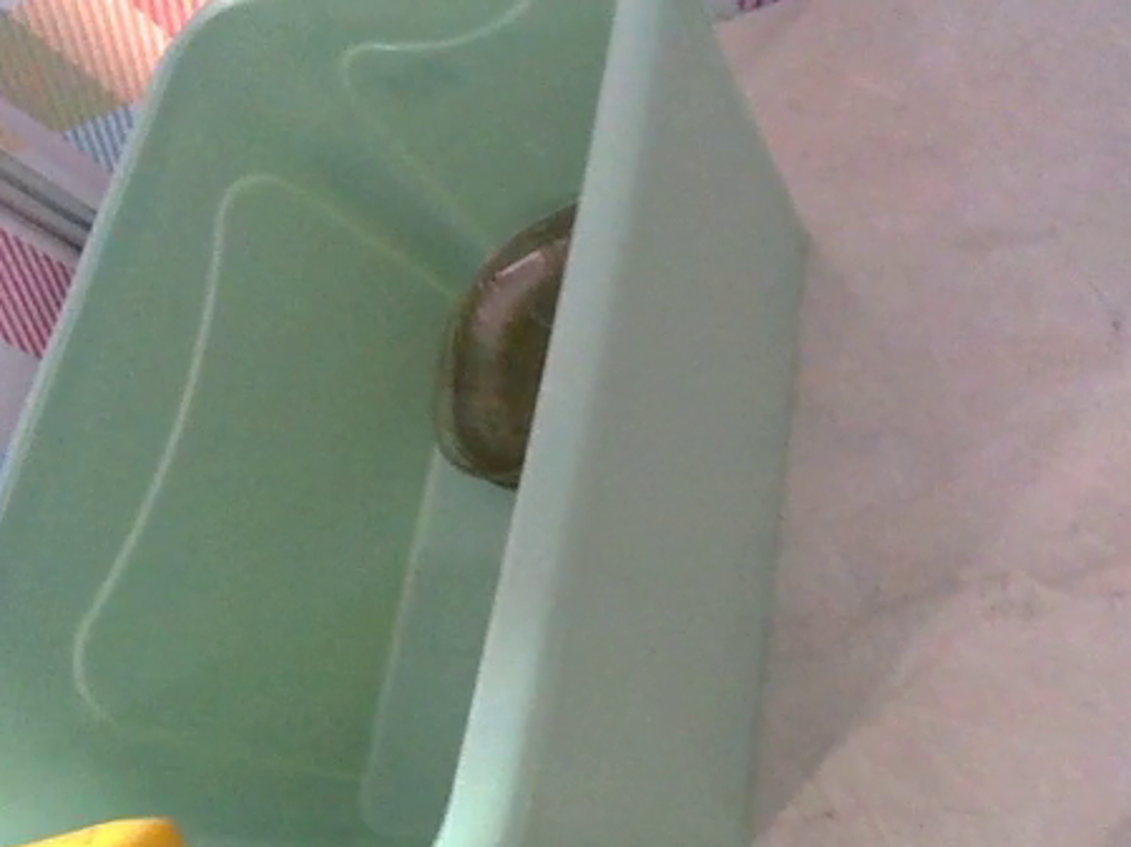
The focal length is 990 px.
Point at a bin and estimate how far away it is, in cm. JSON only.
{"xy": [652, 544], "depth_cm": 29.2}
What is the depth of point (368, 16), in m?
0.379
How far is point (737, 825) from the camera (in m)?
0.372
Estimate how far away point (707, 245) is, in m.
0.334
